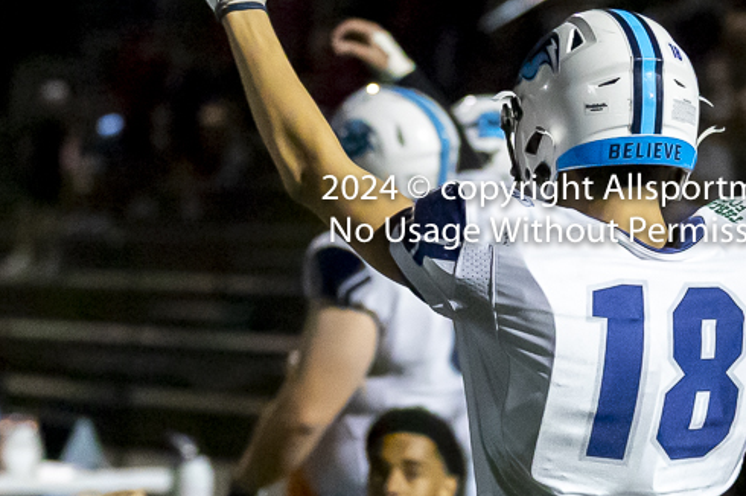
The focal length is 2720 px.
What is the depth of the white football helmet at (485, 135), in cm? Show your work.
Opposite edges: (475, 95), (486, 172)
Real size ~ 25.3 cm
Apparent size = sqrt((486 - 475)**2 + (172 - 95)**2) = 78 px
Depth = focal length * real size / apparent size = 2720 * 25.3 / 78 = 882.3 cm
